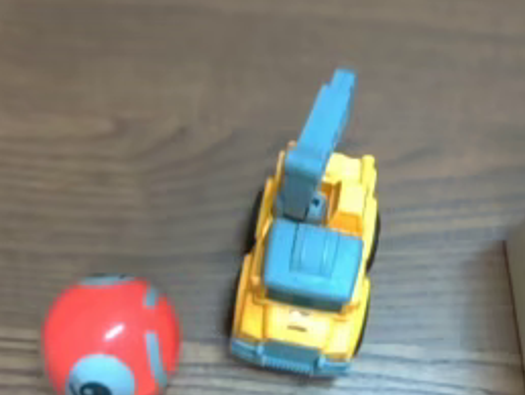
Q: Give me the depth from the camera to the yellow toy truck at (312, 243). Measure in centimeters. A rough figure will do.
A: 27 centimeters.
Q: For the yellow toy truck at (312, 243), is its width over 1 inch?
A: Yes.
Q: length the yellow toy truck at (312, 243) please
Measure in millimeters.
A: 138 millimeters.
